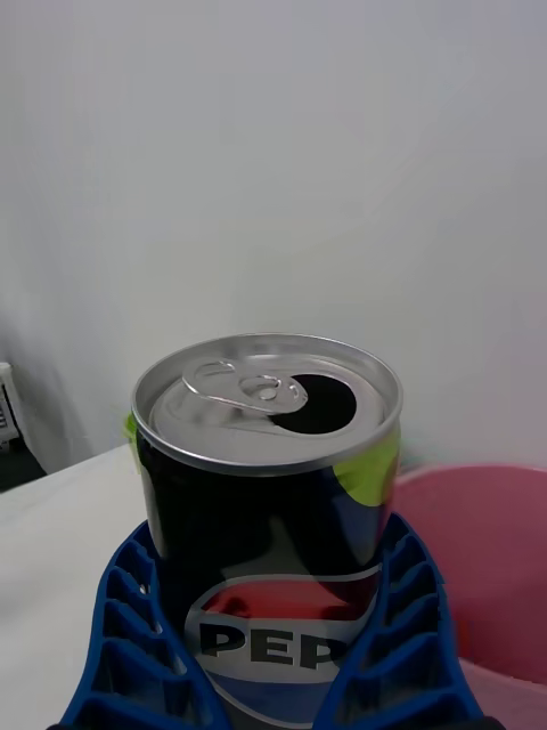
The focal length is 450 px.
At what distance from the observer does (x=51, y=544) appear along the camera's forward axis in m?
0.673

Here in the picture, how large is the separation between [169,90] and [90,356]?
749mm

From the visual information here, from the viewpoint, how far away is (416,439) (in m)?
0.395

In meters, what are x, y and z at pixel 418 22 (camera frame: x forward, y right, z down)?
(0.292, 0.099, -0.228)

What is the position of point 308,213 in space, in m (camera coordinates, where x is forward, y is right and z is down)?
(0.422, 0.037, -0.146)

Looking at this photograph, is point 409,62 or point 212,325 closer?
point 409,62

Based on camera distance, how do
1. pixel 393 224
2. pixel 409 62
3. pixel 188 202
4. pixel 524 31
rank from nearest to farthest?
pixel 524 31
pixel 409 62
pixel 393 224
pixel 188 202

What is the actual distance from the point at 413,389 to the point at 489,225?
145mm

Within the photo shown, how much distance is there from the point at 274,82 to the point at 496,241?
255 millimetres

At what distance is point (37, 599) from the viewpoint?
56.2 cm

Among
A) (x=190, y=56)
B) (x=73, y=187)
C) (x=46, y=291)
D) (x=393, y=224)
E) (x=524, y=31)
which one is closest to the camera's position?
(x=524, y=31)

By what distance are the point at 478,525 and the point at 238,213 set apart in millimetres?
386

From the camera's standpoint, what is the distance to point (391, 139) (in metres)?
0.334

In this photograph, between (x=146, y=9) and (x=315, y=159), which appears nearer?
(x=315, y=159)

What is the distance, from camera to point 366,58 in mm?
329

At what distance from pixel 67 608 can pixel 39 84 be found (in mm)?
924

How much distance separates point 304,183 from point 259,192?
0.069 metres

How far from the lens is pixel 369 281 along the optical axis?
38.8 cm

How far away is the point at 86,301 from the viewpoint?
102.9 centimetres

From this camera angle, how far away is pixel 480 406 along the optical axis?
338 millimetres

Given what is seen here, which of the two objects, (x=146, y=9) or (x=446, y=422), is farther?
(x=146, y=9)

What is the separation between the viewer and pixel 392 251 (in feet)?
1.183

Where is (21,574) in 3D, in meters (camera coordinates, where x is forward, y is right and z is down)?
(0.615, -0.344, 0.286)
